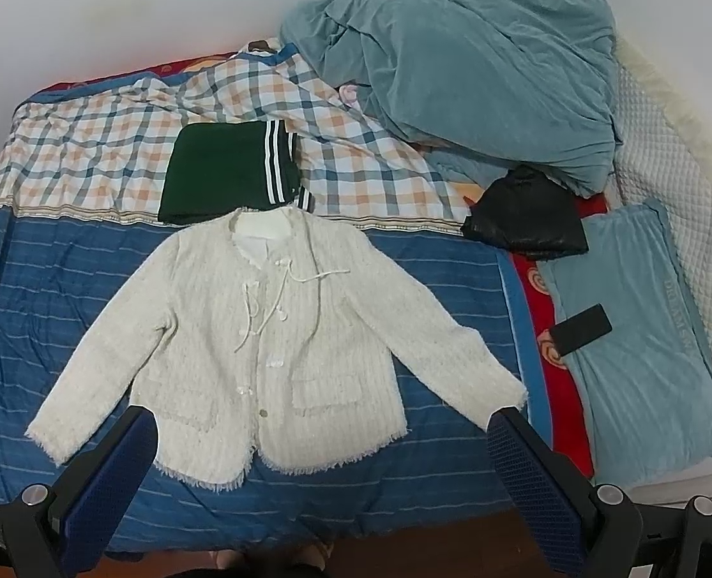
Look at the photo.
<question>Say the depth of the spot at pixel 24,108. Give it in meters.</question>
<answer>0.923 m.</answer>
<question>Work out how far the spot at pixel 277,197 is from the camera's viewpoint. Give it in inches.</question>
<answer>32.6 in.</answer>
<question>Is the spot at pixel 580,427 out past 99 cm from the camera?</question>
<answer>No.</answer>
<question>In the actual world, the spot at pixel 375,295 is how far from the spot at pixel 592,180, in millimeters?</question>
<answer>671 mm.</answer>
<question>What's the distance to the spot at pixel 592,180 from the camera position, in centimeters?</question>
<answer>87.4 cm.</answer>
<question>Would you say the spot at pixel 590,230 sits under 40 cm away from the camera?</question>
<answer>No.</answer>
